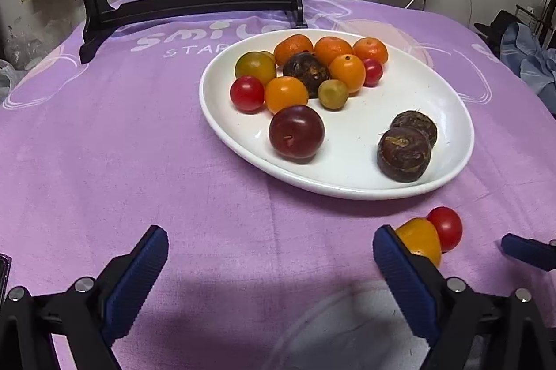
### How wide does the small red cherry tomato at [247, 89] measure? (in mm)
Somewhere near 30 mm.

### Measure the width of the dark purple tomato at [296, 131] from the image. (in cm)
Somewhere near 3.8 cm.

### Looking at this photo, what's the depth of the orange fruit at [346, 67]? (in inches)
9.5 in.

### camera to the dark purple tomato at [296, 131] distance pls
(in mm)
Approximately 179 mm.

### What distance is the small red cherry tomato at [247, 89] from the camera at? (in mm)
221 mm or so.

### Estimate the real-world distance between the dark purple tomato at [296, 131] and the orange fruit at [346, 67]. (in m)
My estimate is 0.106 m.

